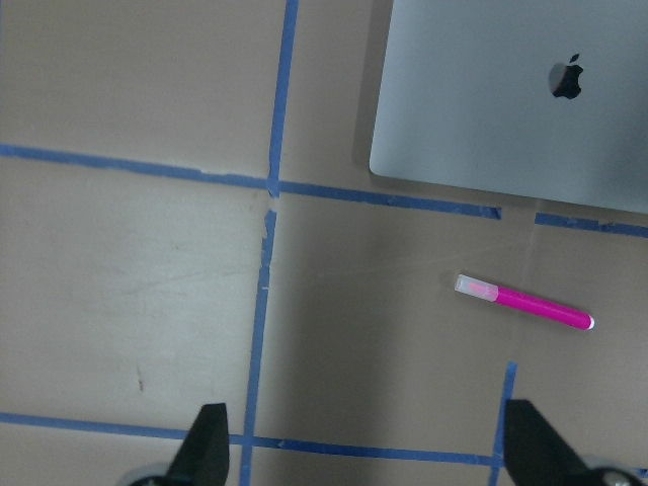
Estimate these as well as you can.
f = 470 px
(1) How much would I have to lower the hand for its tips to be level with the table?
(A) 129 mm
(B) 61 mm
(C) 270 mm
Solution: C
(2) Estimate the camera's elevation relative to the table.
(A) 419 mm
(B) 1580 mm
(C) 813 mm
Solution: A
